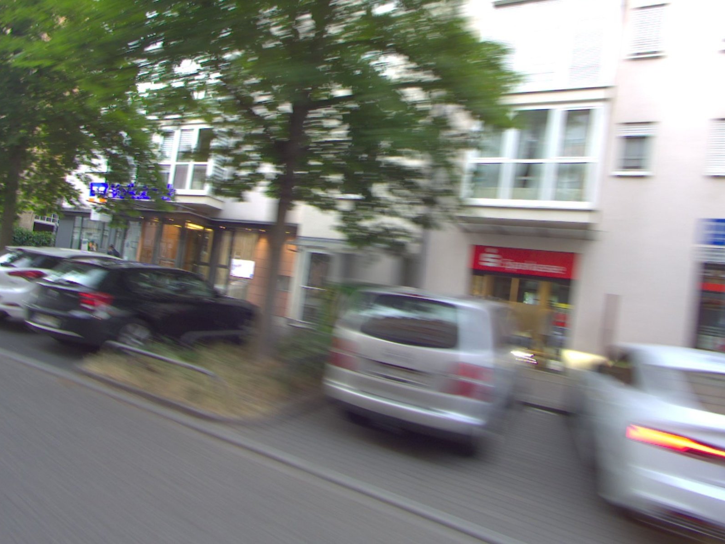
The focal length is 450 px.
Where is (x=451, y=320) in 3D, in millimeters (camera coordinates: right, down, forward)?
(879, 460, 4401)

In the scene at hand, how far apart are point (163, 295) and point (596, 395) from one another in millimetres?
6218

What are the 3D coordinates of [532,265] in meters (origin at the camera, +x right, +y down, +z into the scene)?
(4.34, -0.15, 11.56)

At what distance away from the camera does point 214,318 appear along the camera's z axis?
8082mm

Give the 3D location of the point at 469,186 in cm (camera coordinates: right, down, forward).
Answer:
(143, -110, 604)

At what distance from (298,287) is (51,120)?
7.24 m

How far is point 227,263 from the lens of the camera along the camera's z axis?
16007 mm

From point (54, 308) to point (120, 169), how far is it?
4.74 meters

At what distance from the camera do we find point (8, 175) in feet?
34.0

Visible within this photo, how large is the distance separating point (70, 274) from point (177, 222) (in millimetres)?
10173

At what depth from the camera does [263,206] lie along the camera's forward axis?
51.0ft

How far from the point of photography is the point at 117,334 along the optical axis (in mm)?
6374

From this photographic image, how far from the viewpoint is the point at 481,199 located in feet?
37.7

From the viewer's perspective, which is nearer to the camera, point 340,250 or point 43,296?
point 43,296

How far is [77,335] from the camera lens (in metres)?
6.12

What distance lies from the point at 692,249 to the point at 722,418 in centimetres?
867

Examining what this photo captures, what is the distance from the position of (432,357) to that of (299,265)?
980 centimetres

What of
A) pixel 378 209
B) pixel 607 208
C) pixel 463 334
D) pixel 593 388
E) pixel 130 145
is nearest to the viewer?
pixel 463 334

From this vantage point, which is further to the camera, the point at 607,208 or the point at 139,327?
the point at 607,208

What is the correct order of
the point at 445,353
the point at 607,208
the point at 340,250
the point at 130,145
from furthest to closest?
the point at 340,250
the point at 607,208
the point at 130,145
the point at 445,353

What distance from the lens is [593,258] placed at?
36.1ft

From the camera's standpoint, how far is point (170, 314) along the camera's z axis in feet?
23.5

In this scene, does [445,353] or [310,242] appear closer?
[445,353]
